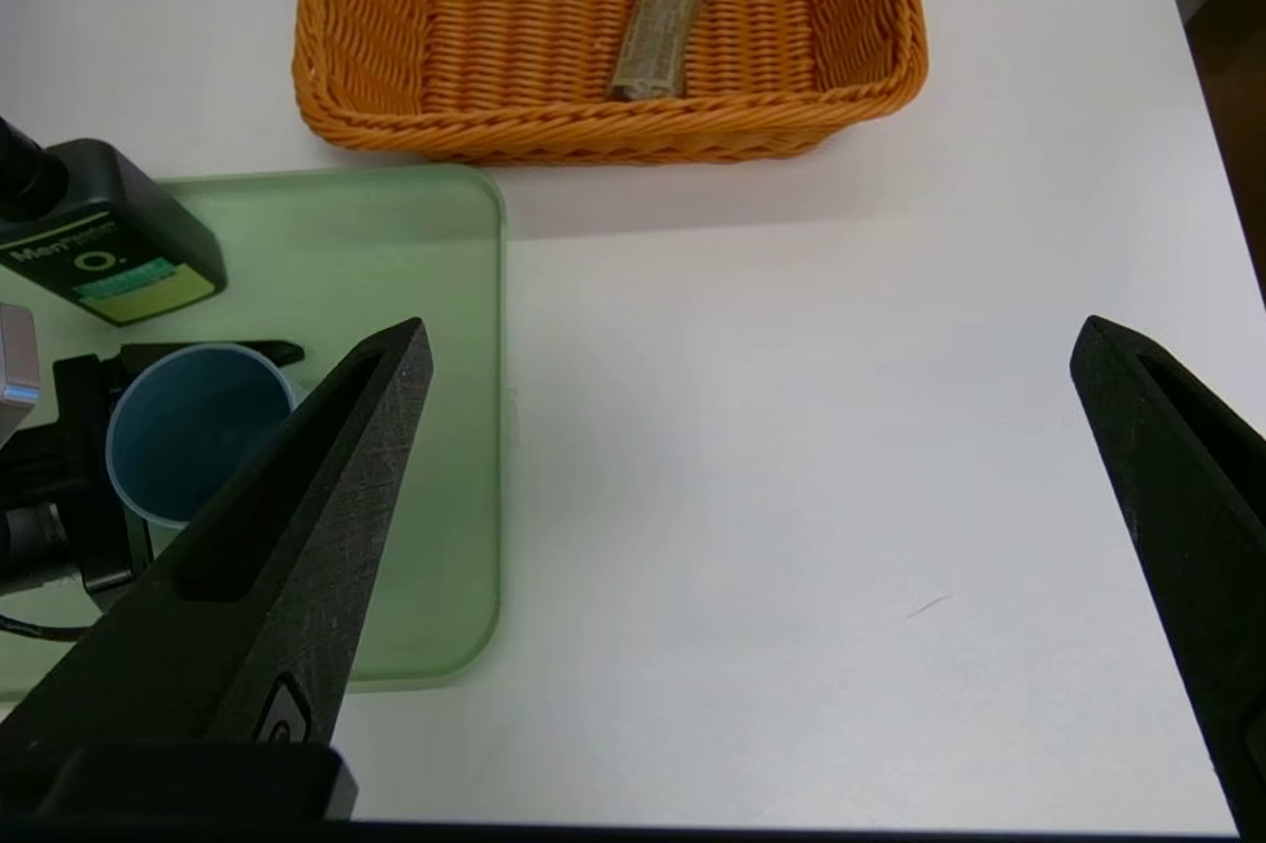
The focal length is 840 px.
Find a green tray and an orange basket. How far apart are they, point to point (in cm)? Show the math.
Green tray: at (361, 248), depth ≈ 45.7 cm
Orange basket: at (465, 1), depth ≈ 49.8 cm
Difference across the image ≈ 16.0 cm
Depth difference = 49.8 − 45.7 = 4.1 cm
Total distance = √(difference across the image² + depth difference²) = √(16.0² + 4.1²) = 16.5 cm
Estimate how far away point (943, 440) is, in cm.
42.6
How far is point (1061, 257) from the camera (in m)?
0.46
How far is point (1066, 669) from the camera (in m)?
0.39
